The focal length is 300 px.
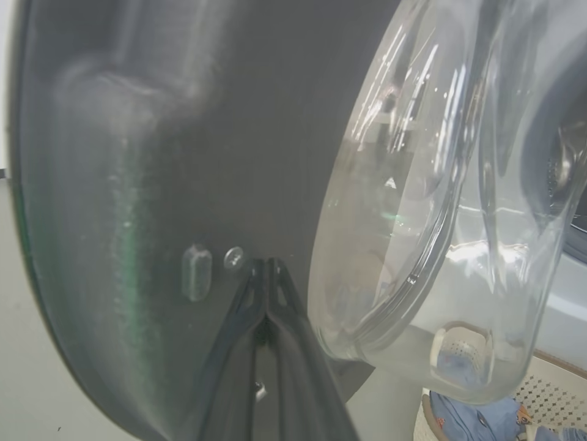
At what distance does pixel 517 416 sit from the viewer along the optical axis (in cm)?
48.9

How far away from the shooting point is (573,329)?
46.1cm

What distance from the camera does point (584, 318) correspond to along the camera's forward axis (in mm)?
446

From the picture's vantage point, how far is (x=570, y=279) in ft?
1.451

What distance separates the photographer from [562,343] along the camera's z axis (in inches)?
18.89

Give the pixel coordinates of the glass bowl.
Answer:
[433, 215]

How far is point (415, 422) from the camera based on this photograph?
50.4 cm

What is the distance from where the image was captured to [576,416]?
0.475m

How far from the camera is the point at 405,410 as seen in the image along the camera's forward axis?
1.717ft
